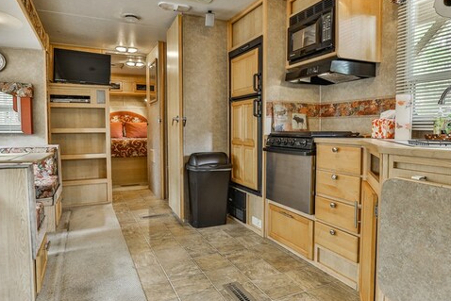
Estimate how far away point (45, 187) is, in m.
2.979
